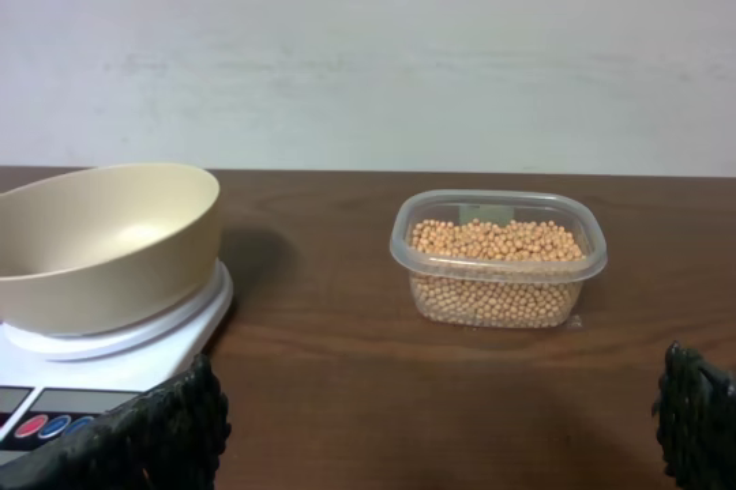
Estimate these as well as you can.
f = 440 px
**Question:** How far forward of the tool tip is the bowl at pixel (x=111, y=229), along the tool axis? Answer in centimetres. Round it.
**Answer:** Something like 27 centimetres.

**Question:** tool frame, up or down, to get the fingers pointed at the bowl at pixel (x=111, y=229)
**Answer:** To aim directly at the bowl at pixel (x=111, y=229), the end effector must shift, in its own frame, down.

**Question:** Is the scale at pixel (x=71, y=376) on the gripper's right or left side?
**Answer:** From what I can see, left.

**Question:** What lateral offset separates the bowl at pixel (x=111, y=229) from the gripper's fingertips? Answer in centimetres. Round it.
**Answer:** 27 centimetres to the left, more or less.

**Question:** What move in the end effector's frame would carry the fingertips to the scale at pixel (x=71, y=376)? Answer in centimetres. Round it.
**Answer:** Shift 23 centimetres to the left, 12 centimetres down and 15 centimetres forward.

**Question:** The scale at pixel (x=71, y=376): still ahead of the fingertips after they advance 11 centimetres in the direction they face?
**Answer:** Yes.

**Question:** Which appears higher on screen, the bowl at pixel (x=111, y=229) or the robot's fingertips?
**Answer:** In the shot, the bowl at pixel (x=111, y=229) appears higher than the robot's fingertips.

